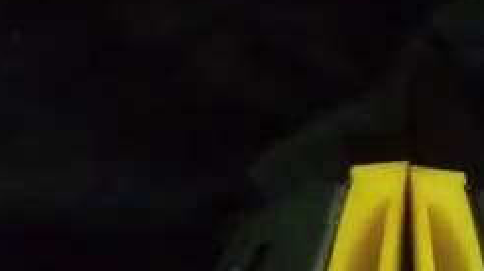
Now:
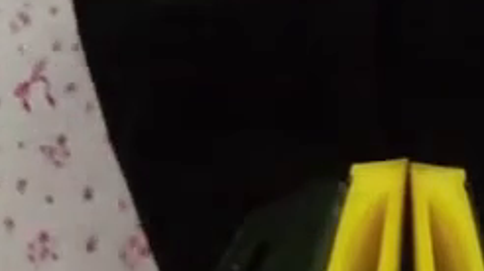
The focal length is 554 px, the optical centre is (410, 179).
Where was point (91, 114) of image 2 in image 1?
hidden
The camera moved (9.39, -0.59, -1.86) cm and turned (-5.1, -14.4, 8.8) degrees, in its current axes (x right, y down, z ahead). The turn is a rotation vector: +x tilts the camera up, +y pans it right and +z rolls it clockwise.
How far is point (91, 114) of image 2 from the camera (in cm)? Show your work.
Same point in image 1: hidden, so can't triangulate
Estimated depth ≈ 27.7 cm
